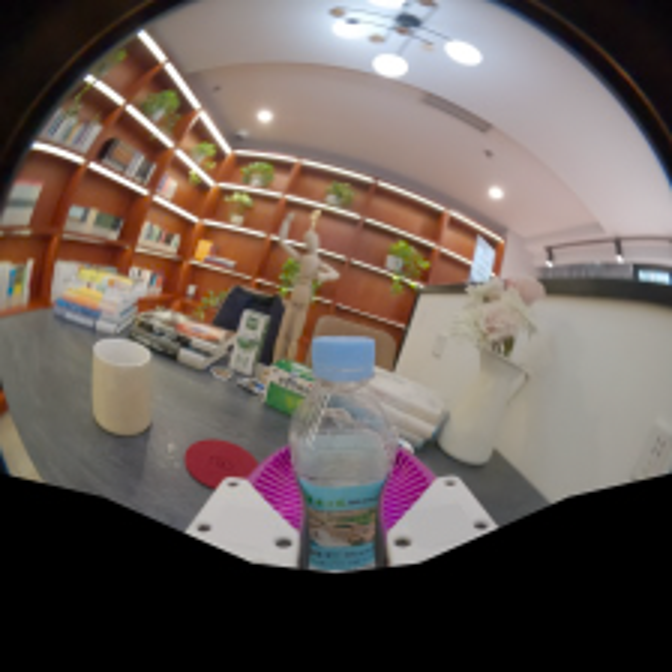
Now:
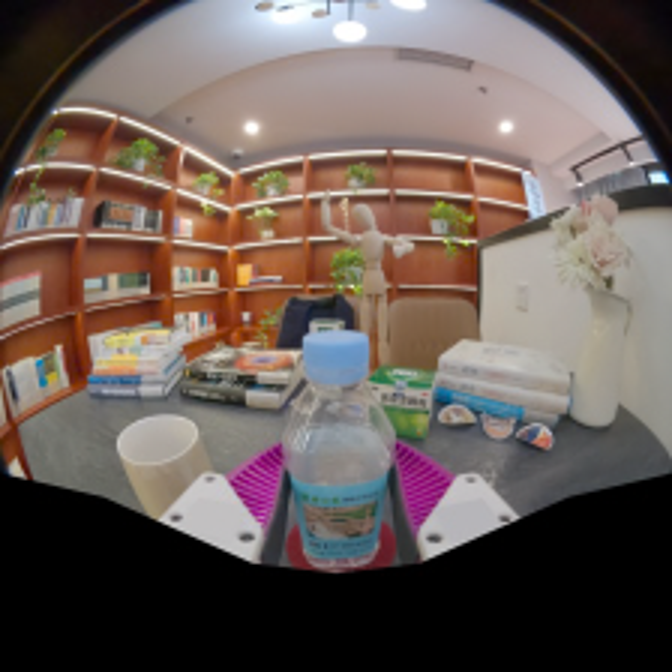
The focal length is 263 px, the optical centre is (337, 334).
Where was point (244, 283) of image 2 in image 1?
[200, 258]
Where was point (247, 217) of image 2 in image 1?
[225, 197]
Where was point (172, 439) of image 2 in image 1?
[127, 359]
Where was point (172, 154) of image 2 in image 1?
[187, 115]
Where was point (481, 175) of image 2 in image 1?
[453, 228]
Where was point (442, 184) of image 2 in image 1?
[412, 226]
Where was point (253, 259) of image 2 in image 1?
[215, 238]
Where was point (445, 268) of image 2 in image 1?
[386, 302]
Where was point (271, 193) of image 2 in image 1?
[254, 183]
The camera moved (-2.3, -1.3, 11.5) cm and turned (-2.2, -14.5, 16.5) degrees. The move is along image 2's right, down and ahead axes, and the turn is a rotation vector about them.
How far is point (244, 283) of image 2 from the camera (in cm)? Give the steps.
In image 1: (200, 258)
Lens distortion: too large to triangulate
Estimated depth ≈ 252.3 cm
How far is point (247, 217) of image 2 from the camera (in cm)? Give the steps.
In image 1: (225, 197)
Lens distortion: too large to triangulate
Estimated depth ≈ 248.9 cm
